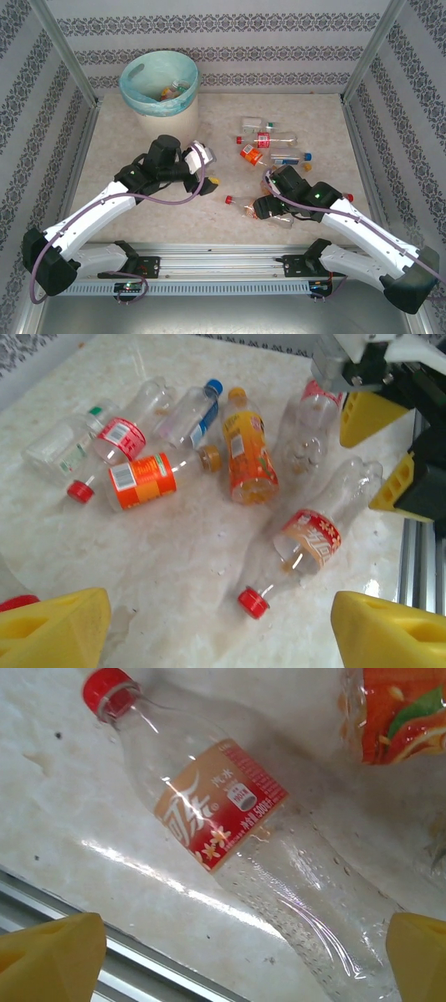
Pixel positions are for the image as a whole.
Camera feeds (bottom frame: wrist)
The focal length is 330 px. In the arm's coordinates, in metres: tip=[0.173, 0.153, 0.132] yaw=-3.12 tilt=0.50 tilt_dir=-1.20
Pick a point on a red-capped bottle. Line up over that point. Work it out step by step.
Red-capped bottle: at (229, 809)
Where the gripper would land: (270, 879)
Offset right in the image: about -0.019 m
Offset up in the image: about 0.034 m
Image right, in the arm's axes = (cos(yaw), sin(yaw)) = (cos(-3.12), sin(-3.12)) = (-1.000, -0.022)
Image up, in the arm's axes = (-sin(yaw), cos(yaw)) = (0.022, -1.000)
Move = offset right * image right + offset up * image up = -0.019 * (-1.000, -0.022) + 0.034 * (0.022, -1.000) = (0.020, -0.034) m
Goal = tip + move = (0.173, 0.153) + (0.020, -0.034) = (0.193, 0.119) m
Length of the move = sqrt(0.020^2 + (-0.034)^2) = 0.039 m
Lined up to begin with (within 0.02 m)? 0.039 >= 0.02, so no
